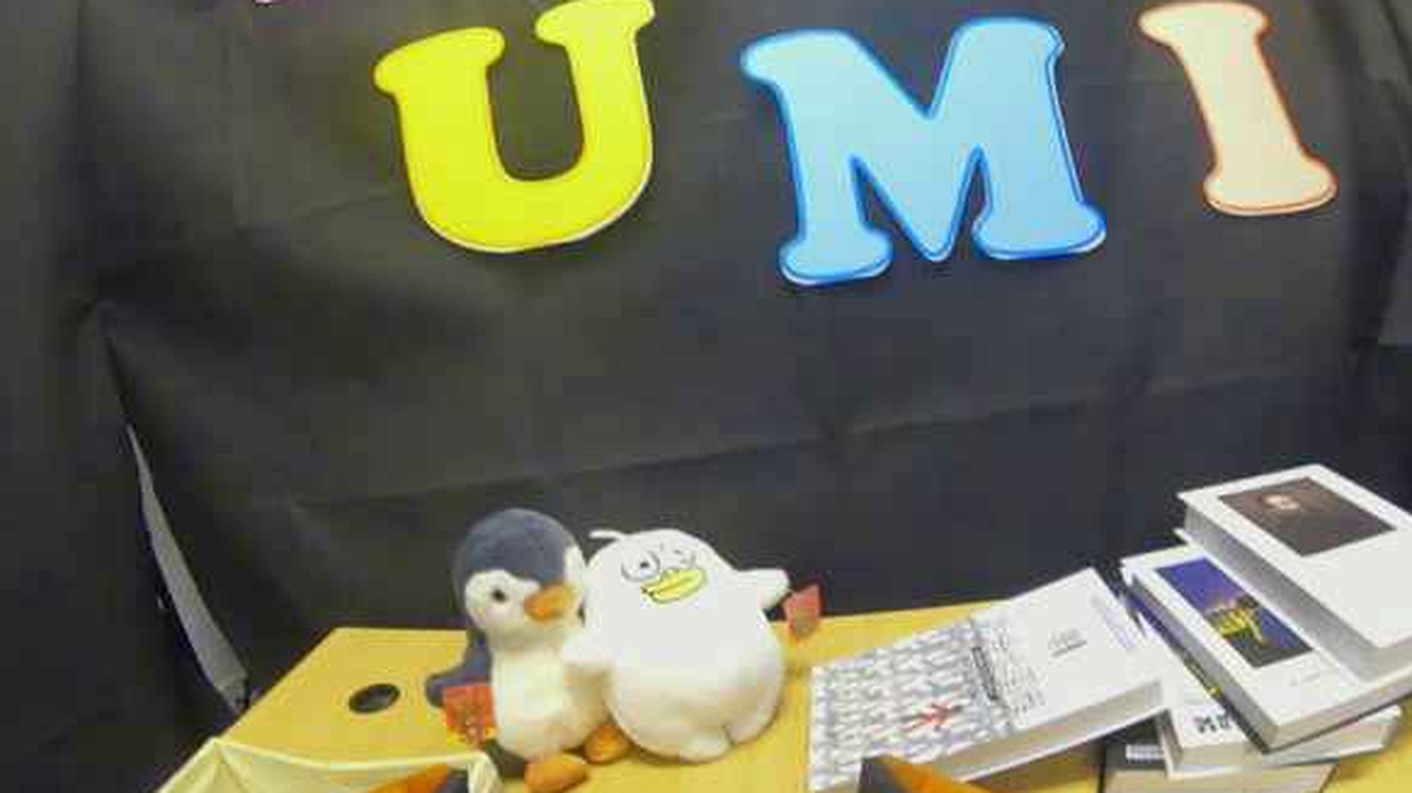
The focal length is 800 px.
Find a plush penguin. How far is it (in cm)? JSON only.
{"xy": [678, 643], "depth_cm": 54.9}
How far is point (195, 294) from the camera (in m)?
0.889
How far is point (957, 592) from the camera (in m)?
0.862
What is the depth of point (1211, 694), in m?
0.402
